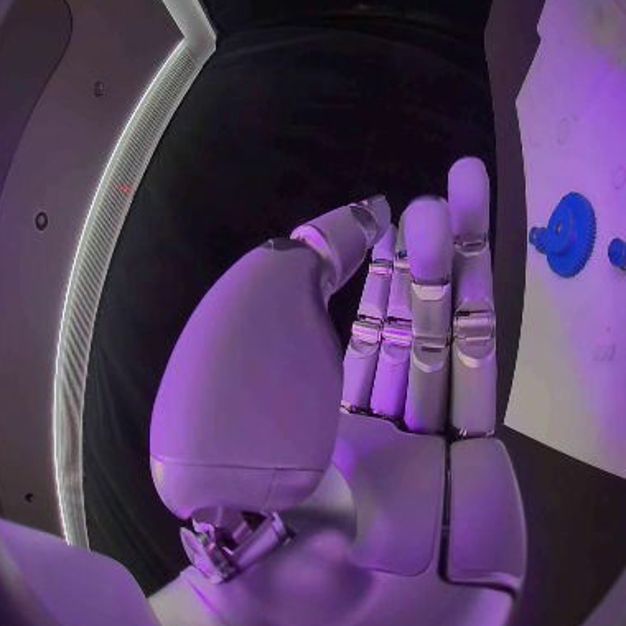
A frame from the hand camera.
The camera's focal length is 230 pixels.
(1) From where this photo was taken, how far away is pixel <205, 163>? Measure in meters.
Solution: 0.823m
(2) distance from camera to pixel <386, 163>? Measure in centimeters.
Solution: 62.3cm
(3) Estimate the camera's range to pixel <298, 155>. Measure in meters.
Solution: 0.708m
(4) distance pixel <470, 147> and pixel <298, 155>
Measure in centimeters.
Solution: 59.8cm
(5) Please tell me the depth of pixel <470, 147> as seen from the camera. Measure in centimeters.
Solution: 54.7cm
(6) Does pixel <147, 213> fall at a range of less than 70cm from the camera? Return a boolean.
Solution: false
